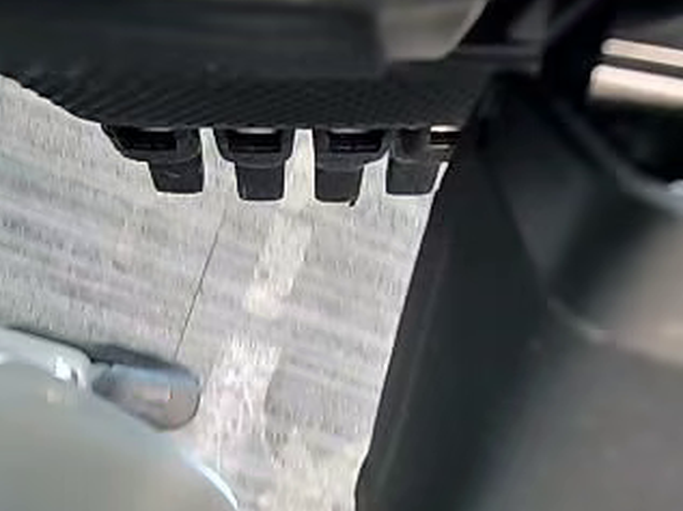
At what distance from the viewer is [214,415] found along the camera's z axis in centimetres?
62.0

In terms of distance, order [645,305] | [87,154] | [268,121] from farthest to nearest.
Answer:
1. [87,154]
2. [268,121]
3. [645,305]

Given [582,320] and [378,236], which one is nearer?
[582,320]

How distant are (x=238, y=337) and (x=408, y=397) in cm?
57.3

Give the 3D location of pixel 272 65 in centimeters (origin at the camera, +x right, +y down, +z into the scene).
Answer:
(-0.6, -1.7, 5.9)

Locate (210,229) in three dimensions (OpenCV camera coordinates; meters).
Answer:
(-0.127, -0.026, 0.627)

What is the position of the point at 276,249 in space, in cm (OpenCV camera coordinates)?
(-6.3, -0.7, 64.0)

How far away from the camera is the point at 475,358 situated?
0.193 feet

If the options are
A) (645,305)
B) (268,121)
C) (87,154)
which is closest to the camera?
(645,305)

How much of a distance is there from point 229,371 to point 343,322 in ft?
0.409

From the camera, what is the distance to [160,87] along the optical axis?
7.2 centimetres

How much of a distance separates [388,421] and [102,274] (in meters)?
0.578

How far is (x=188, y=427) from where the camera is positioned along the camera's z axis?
0.615 m

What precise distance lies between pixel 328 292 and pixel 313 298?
0.017 metres

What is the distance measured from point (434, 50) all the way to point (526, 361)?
27mm

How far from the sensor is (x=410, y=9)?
5.2 cm

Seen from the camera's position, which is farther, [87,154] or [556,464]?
[87,154]

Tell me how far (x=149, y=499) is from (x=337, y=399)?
1.841ft

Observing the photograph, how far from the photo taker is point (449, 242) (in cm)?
6.4

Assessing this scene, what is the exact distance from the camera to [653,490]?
0.180ft

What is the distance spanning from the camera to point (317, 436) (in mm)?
641

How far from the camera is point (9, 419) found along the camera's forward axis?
9.6cm

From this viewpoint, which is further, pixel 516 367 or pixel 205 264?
pixel 205 264
